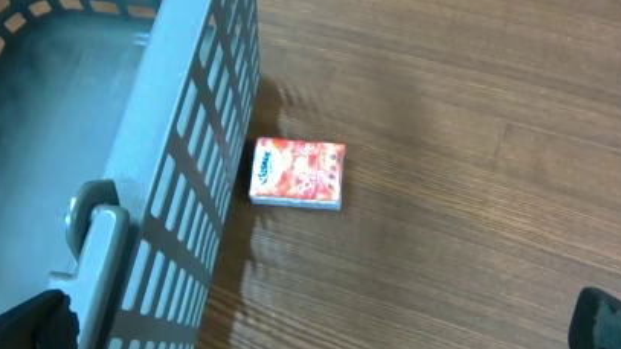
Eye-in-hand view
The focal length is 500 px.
distant one of the grey plastic lattice basket at pixel (196, 156), the spot at pixel (81, 206) ... grey plastic lattice basket at pixel (196, 156)
estimated 3D distance, the spot at pixel (217, 80) to the grey plastic lattice basket at pixel (196, 156) (inches) ... 1.7
the spot at pixel (23, 137) depth (inches) ... 16.5
farther of the spot at pixel (57, 156) and the spot at pixel (415, 26) ... spot at pixel (415, 26)
farther from camera (the spot at pixel (217, 80) vs the spot at pixel (316, 58)) ... spot at pixel (316, 58)
the spot at pixel (434, 14) depth value (inches) ... 19.1
the spot at pixel (316, 58)–the spot at pixel (81, 206) distance (inches) ... 14.6
